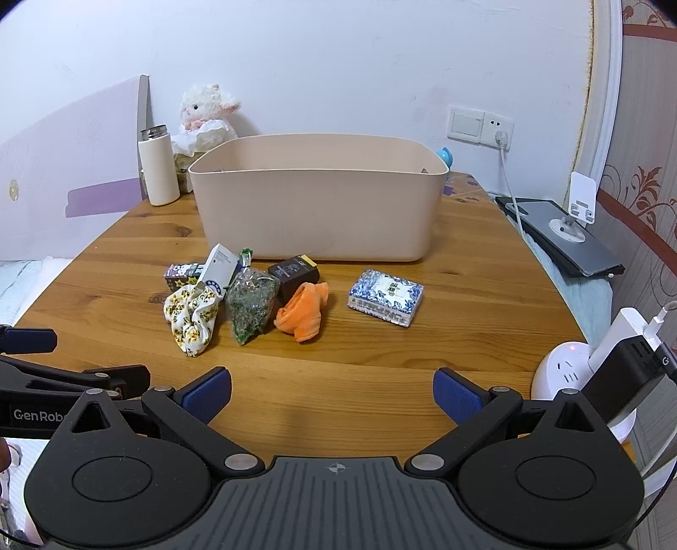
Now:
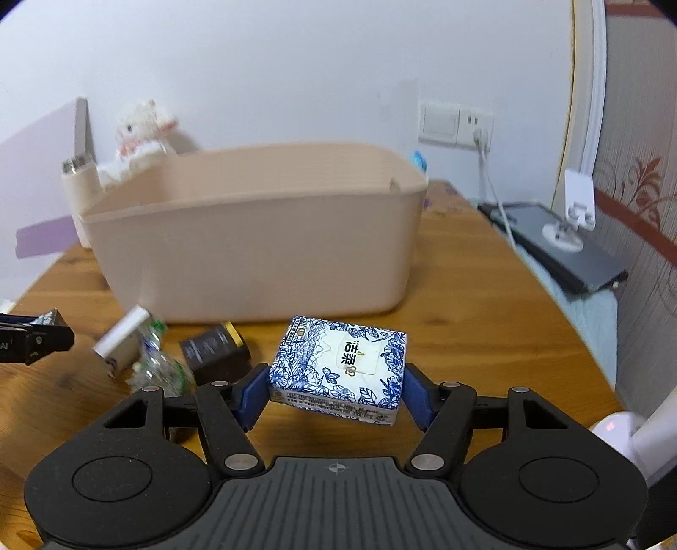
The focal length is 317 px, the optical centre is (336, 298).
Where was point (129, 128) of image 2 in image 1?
[196, 107]
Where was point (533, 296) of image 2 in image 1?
[527, 266]
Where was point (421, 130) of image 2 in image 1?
[450, 129]
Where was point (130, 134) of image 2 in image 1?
[197, 112]
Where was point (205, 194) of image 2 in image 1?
[273, 167]
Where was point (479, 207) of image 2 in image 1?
[496, 198]
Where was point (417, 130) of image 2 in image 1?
[446, 129]
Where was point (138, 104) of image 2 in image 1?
[204, 87]
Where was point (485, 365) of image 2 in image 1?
[483, 303]
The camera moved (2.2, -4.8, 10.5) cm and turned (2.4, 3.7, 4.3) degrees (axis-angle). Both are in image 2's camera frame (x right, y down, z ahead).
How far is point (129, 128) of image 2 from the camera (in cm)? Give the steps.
Same point in image 1: (196, 107)
Lens distortion: too large to triangulate
Depth ≈ 46.6 cm
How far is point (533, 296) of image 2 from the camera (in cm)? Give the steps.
Same point in image 1: (527, 266)
Lens distortion: too large to triangulate
Depth ≈ 31.3 cm
